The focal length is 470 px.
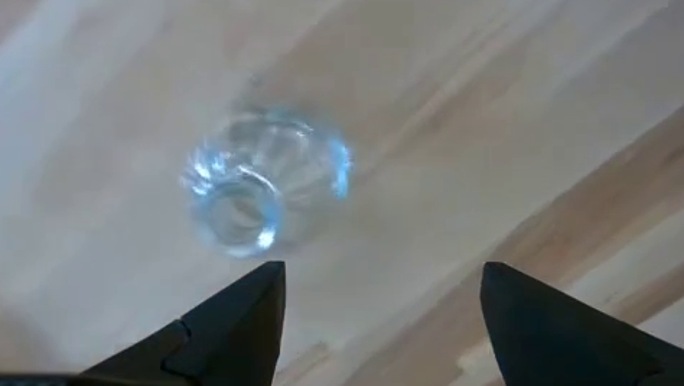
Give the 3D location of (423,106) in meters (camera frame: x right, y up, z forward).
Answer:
(0.038, 0.040, 0.216)

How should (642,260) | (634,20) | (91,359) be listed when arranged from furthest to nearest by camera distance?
1. (91,359)
2. (642,260)
3. (634,20)

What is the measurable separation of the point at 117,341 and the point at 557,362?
25.1 cm

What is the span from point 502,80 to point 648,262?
121mm

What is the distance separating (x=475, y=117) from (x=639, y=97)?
0.246 feet

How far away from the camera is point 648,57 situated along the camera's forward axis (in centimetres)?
20.6

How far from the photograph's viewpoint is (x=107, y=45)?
8.45 inches

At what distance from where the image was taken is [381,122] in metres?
0.22

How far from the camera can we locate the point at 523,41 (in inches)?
8.13

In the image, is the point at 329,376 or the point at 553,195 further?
the point at 329,376

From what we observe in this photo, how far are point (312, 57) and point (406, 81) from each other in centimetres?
4.4

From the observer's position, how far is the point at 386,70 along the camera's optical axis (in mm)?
213

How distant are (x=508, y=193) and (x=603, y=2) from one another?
92mm

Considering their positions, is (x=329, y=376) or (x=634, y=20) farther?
(x=329, y=376)

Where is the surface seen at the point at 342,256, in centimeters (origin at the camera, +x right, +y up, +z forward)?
(0.0, -3.3, 23.9)

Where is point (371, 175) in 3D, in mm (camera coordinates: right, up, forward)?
(14, 8, 227)

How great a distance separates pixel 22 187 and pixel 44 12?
86 millimetres

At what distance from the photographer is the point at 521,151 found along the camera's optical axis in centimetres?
22.0

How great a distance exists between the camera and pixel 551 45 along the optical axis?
207mm

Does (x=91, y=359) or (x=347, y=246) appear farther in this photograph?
(x=91, y=359)

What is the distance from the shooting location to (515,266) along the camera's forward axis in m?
0.24

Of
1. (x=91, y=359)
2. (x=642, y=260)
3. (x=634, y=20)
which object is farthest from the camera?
(x=91, y=359)

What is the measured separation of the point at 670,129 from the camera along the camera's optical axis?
214mm
